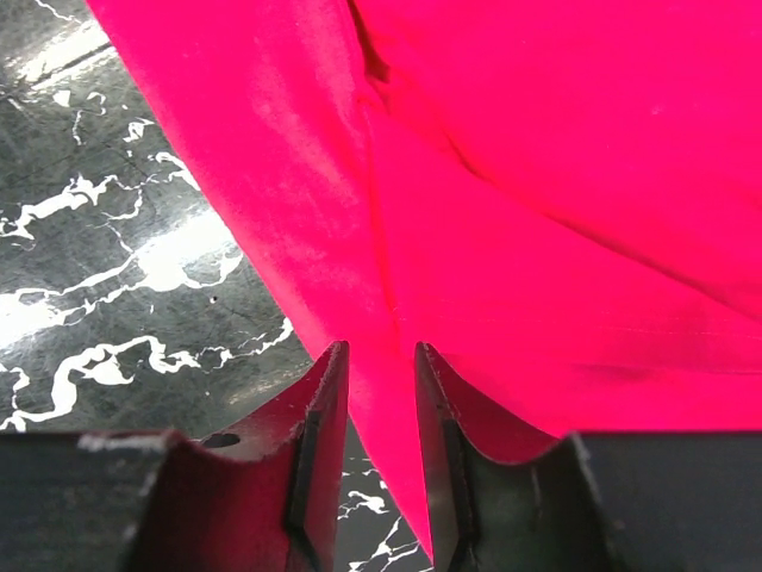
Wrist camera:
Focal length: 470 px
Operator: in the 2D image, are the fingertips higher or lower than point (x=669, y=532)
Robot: higher
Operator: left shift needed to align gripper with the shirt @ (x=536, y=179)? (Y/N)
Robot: N
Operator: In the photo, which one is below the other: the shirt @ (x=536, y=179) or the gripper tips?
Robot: the gripper tips
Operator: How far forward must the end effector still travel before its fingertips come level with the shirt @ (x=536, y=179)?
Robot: 6.8 cm
